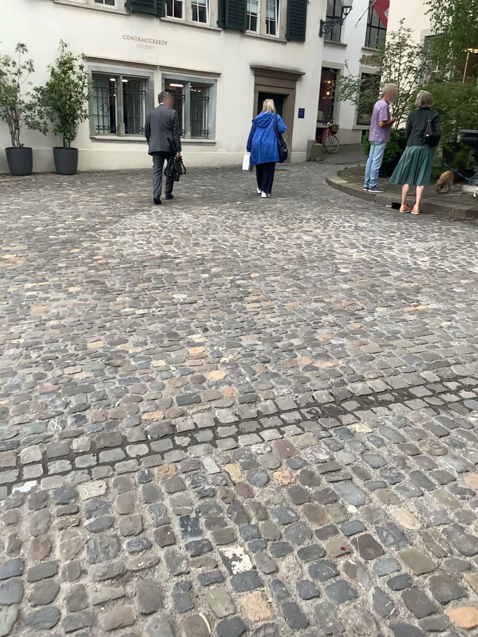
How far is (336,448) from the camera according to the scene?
91.3 inches

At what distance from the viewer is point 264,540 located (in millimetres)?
1803

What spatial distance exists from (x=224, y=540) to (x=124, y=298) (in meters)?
2.59

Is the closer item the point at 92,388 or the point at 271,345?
the point at 92,388

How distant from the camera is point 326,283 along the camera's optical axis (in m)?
4.48

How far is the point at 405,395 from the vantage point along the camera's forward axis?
2768mm

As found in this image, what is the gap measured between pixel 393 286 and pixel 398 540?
291 centimetres

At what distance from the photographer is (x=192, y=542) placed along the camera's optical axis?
1.79 meters

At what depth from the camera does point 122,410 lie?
260 cm

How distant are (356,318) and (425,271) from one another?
4.81ft

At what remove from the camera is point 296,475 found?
214cm

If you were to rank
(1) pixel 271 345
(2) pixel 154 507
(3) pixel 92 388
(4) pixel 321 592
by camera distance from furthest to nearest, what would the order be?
(1) pixel 271 345 > (3) pixel 92 388 > (2) pixel 154 507 > (4) pixel 321 592

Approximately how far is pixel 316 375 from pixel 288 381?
0.17 m

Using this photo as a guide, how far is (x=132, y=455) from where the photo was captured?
2.27 metres

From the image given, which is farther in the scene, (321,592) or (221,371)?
(221,371)

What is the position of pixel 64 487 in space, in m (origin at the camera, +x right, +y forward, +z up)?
(-0.67, 2.07, -0.68)

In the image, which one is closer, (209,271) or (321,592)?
(321,592)

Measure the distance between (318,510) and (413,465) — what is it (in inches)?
19.9

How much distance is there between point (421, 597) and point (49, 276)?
3.88 m

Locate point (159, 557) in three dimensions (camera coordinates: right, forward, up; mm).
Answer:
(-255, 1728, -799)

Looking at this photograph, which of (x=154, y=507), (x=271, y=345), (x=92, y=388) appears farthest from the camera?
(x=271, y=345)

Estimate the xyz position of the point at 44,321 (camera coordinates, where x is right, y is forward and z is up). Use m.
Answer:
(-1.33, 3.67, -0.07)

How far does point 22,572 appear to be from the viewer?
65.5 inches
